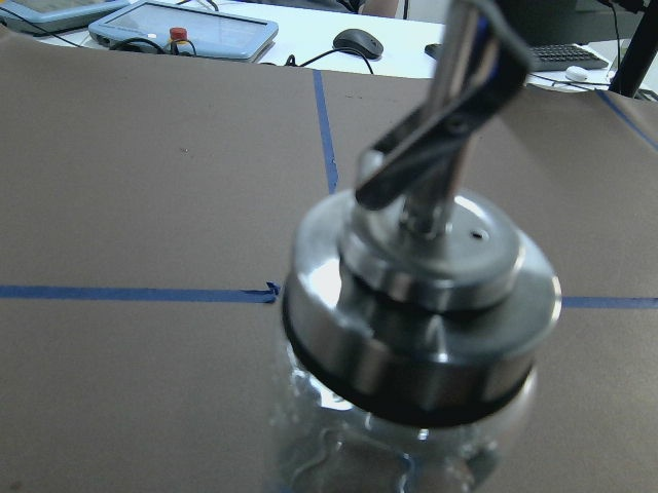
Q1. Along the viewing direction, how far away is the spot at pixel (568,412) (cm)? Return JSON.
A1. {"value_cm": 26.4}

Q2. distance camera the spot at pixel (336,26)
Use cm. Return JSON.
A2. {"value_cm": 111.3}

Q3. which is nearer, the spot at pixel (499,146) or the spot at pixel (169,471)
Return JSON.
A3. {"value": "spot at pixel (169,471)"}

